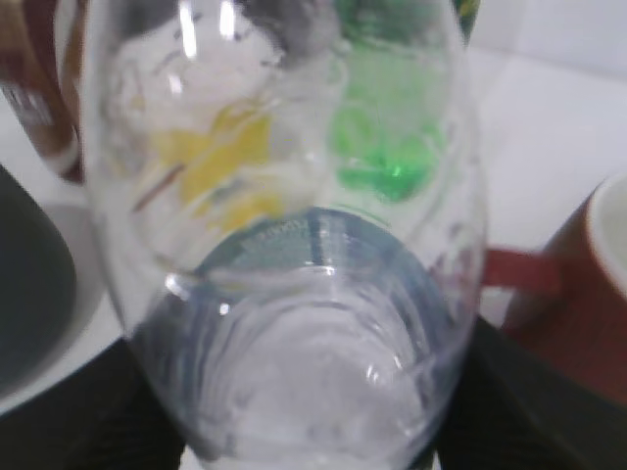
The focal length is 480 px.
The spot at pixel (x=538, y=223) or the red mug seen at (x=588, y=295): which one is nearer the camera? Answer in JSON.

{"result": "red mug seen at (x=588, y=295)"}

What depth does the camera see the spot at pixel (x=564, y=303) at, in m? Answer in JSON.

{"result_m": 0.144}

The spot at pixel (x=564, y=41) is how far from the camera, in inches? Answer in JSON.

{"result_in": 13.9}

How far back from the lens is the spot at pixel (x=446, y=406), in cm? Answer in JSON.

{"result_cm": 10.1}

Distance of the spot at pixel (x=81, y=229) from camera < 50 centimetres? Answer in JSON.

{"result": true}

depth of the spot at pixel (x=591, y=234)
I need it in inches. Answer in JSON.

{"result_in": 5.4}

